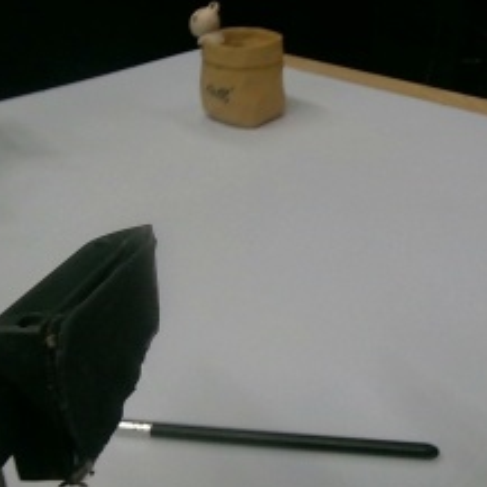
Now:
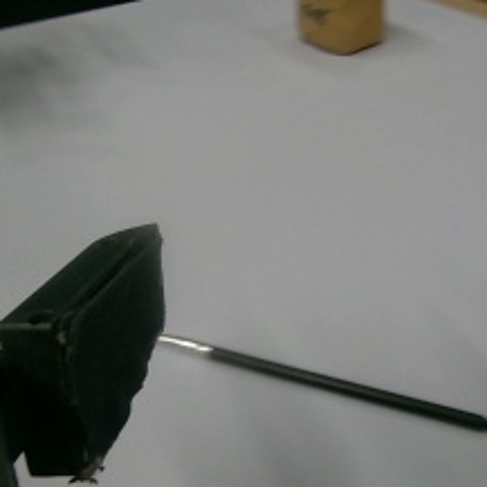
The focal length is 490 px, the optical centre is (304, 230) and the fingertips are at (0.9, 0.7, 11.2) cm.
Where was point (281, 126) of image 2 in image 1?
[197, 198]
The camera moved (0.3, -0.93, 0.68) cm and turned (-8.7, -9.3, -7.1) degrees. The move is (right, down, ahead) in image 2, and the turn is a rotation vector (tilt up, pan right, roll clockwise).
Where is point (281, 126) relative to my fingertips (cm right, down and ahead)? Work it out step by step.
Same point in image 1: (197, 198)
Lens distortion: small
Without the rotation = (197, 198) rotated by (8.7, 9.3, 7.1) degrees = (286, 115)
Disparity in y = 115 - 126 = -11 px
Pixels from centre = 115 - 230 = -115 px
Depth = (focal length * move down - pixels from centre * move ahead) / disparity = (490 * (-0.93) - (-115) * 0.68) / (-11) = (-455.7 - (-78.2)) / (-11) = -377.5 / (-11) = 34.3 cm
Right of the camera = (x - centre x) * depth / focal length = (281 - 304) * 34.3 / 490 = -1.6 cm
Down from the camera = (y - centre y) * depth / focal length = (126 - 230) * 34.3 / 490 = -7.3 cm
Offset = (right, down, depth) - fingertips = (-1.6, -7.3, 34.3) - (0.9, 0.7, 11.2) = (-2.5, -8.0, 23.1) cm
Would closing now pinch that exact spot? no
